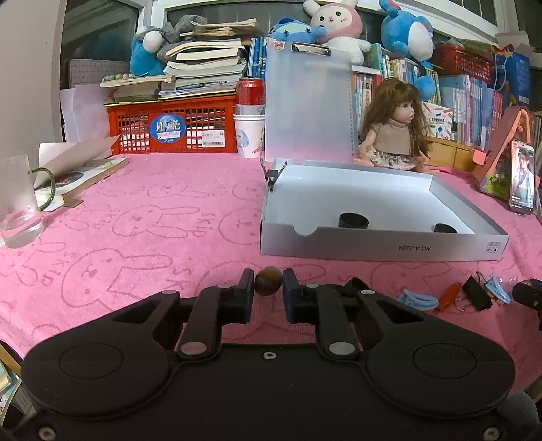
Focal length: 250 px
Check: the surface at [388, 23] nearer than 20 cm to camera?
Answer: No.
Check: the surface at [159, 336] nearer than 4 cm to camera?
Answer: No.
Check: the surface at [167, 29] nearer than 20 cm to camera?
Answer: No.
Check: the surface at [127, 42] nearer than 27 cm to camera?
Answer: No.
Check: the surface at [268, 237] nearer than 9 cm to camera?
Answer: No.
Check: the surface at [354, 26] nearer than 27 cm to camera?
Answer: No.
